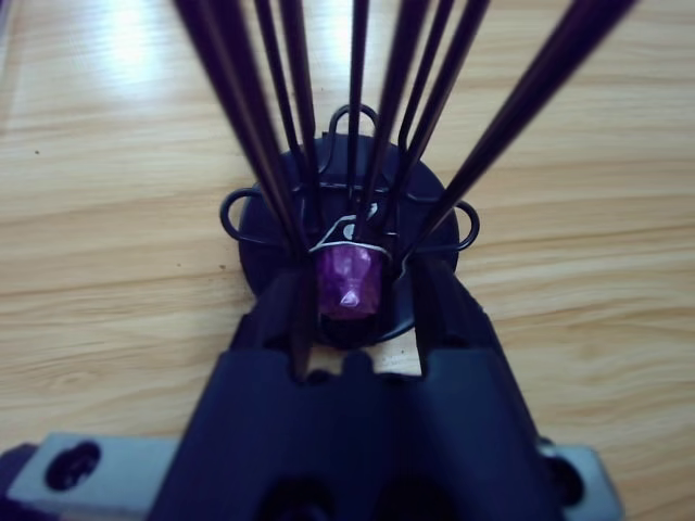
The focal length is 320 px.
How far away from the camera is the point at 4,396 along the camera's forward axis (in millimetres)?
144

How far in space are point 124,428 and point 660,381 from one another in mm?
272

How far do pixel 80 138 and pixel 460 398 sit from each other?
0.728 ft

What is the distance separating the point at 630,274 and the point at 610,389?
0.214 ft

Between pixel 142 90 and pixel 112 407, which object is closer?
pixel 112 407

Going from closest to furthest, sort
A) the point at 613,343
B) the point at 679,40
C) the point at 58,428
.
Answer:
the point at 58,428, the point at 613,343, the point at 679,40

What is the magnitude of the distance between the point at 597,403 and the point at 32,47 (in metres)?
0.37

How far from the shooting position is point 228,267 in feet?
0.54

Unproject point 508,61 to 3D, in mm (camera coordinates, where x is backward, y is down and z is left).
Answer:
(-199, -134, -95)

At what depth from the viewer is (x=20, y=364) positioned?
147 millimetres

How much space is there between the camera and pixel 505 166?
0.19 m

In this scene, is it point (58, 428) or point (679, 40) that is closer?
point (58, 428)

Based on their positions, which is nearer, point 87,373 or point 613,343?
point 87,373

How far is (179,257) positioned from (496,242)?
16.7cm

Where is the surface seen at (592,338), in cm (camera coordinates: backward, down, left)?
(-17.1, 3.3, -12.6)

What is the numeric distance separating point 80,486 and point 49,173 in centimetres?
18.4

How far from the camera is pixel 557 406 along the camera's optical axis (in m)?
0.16

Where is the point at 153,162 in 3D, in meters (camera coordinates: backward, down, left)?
(-0.170, -0.060, 0.107)

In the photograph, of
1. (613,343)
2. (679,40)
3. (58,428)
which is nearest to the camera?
(58,428)

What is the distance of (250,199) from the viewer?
0.527 ft

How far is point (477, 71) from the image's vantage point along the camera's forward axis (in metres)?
0.20

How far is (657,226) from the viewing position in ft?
0.61

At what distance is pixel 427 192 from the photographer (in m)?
0.17
